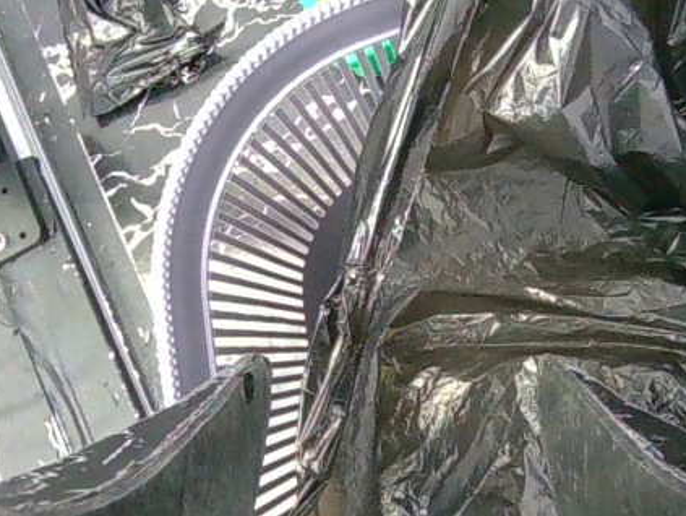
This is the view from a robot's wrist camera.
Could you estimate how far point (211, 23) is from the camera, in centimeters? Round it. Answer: 52 cm
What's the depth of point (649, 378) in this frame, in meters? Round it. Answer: 0.17 m
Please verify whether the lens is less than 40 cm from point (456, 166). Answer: Yes
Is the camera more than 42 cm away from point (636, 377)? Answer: No
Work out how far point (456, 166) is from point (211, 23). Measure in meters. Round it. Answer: 0.41 m
